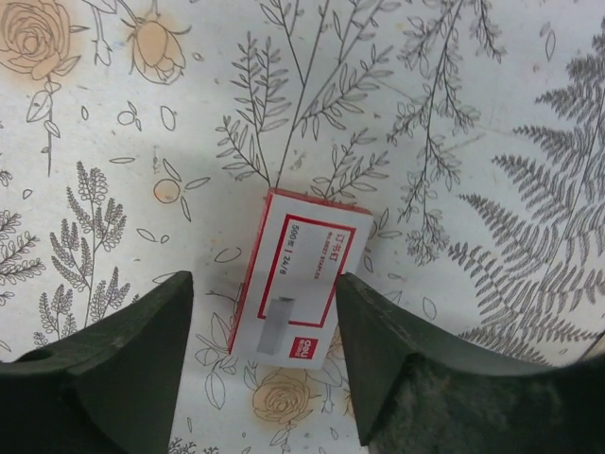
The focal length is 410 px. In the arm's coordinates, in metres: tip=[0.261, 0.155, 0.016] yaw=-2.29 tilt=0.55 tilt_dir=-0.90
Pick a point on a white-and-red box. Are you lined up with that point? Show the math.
White-and-red box: at (313, 231)
Where the gripper would land: (262, 279)
Offset right in the picture ≈ 0.018 m
Offset up in the picture ≈ 0.019 m
Picture right, in the arm's axes = (cos(yaw), sin(yaw)) = (cos(-2.29), sin(-2.29)) = (-0.659, -0.752)
Picture up, in the arm's axes = (-sin(yaw), cos(yaw)) = (0.752, -0.659)
Move = offset right × picture right + offset up × picture up = 0.018 × (-0.659, -0.752) + 0.019 × (0.752, -0.659) = (0.002, -0.026) m
Goal = tip + move = (0.261, 0.155) + (0.002, -0.026) = (0.263, 0.129) m
Distance to move = √(0.002² + (-0.026)²) = 0.026 m
Lined up (within 0.02 m)? 0.026 ≥ 0.02, so no
